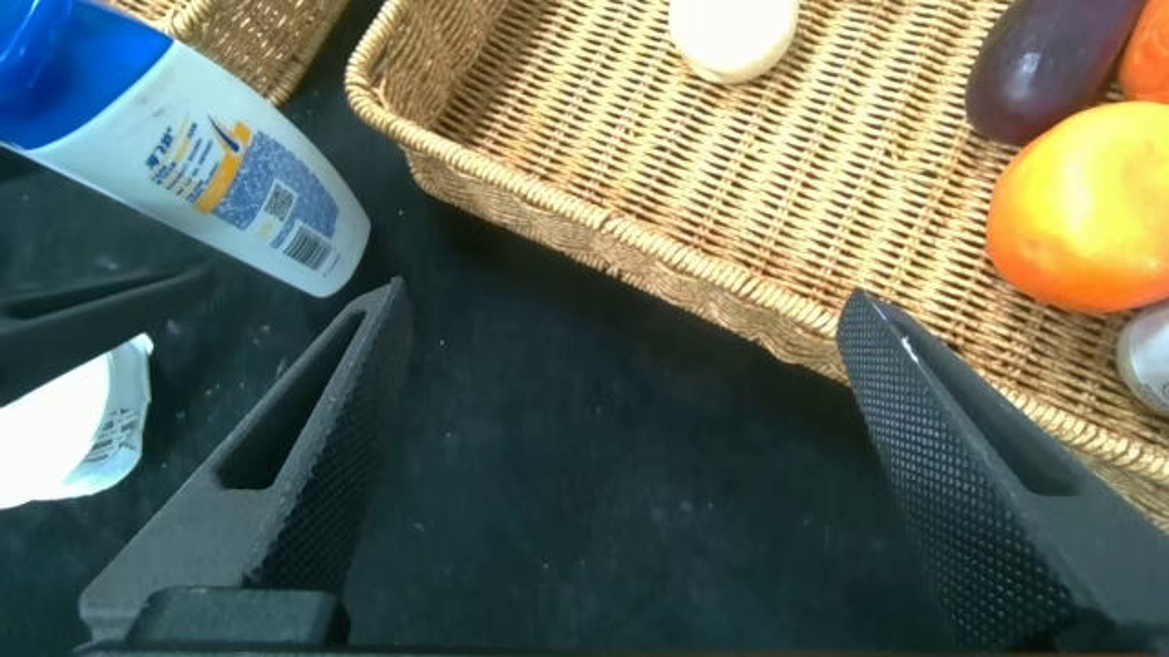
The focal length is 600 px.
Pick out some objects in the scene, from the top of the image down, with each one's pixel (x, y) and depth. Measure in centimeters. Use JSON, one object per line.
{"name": "white round object", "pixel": [724, 41], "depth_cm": 26.6}
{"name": "purple eggplant", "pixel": [1042, 62], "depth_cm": 22.2}
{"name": "white blue bottle", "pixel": [90, 93], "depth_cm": 16.4}
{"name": "wicker basket", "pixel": [755, 208], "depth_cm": 27.3}
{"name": "orange fruit", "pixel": [1078, 219], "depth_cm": 20.1}
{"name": "white round object", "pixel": [1142, 354], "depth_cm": 21.9}
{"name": "white round object", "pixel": [46, 433], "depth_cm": 26.6}
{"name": "white plastic cup", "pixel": [79, 433], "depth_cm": 26.7}

